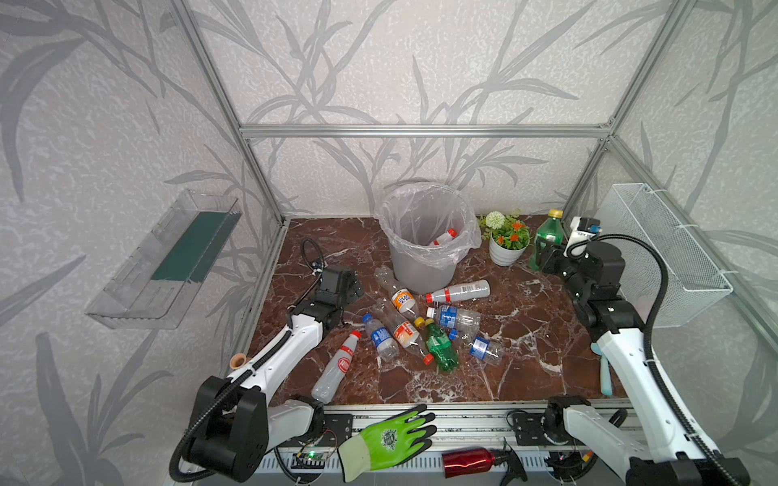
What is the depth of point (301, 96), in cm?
89.3
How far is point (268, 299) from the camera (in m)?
0.99
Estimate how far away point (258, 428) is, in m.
0.42
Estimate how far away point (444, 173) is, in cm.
112.3
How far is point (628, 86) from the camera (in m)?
0.87
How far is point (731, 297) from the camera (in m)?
0.60
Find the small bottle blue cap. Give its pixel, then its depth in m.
(382, 339), 0.854 m
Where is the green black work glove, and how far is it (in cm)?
(405, 435), 73.2 cm
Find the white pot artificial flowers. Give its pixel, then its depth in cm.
(509, 237), 97.3 cm
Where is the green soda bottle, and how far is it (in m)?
(439, 342), 0.862 m
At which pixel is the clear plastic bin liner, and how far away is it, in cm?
(432, 224), 102.3 cm
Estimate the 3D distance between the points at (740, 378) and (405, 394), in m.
0.73
